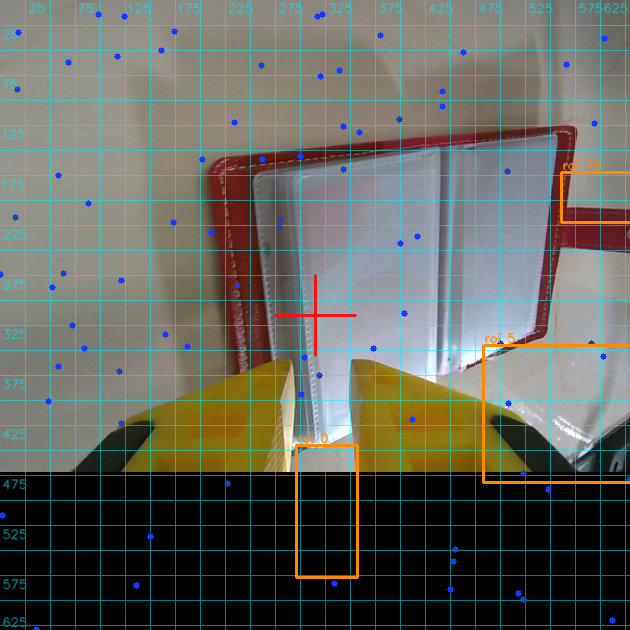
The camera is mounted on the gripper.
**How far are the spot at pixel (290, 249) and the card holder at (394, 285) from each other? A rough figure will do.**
about 42mm

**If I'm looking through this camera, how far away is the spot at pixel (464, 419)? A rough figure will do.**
about 64mm

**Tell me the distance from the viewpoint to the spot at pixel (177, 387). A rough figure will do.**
about 113mm

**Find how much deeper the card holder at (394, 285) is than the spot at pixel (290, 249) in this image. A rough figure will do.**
about 21mm

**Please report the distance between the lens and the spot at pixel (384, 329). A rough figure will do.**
about 132mm

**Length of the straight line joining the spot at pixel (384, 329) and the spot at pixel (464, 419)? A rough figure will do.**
about 68mm

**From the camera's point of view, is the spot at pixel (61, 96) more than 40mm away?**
yes

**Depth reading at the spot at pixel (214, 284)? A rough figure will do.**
about 111mm

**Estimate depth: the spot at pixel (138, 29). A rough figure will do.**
about 88mm

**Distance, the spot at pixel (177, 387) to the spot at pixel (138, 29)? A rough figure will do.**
about 95mm

